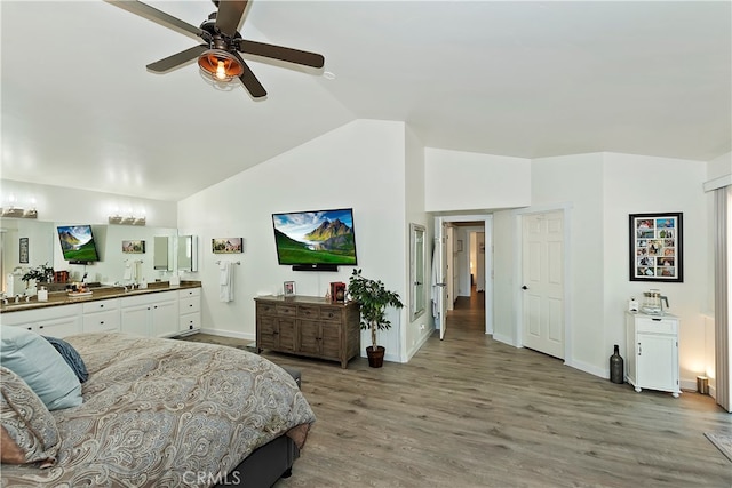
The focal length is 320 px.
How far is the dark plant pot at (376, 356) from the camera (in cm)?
409.0
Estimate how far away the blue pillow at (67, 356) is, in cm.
178.7
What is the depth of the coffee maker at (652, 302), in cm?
352.7
